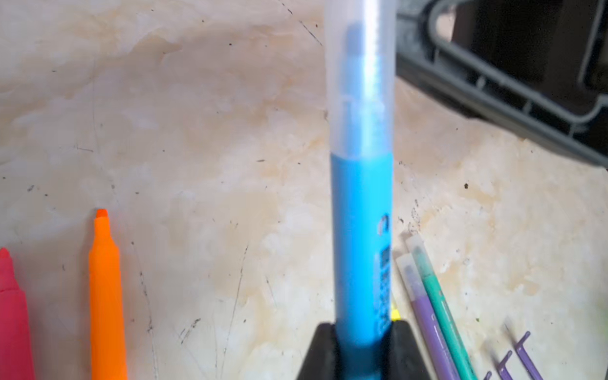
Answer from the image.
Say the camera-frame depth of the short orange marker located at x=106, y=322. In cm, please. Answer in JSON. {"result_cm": 22.1}
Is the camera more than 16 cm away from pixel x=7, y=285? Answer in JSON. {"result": true}
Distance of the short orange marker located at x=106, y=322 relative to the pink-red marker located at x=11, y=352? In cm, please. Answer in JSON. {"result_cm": 3.9}
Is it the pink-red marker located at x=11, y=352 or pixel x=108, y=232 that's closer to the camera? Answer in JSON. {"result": "pink-red marker located at x=11, y=352"}
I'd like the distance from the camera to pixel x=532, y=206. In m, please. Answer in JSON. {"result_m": 0.382}
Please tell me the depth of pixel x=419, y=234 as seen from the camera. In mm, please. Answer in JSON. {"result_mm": 317}
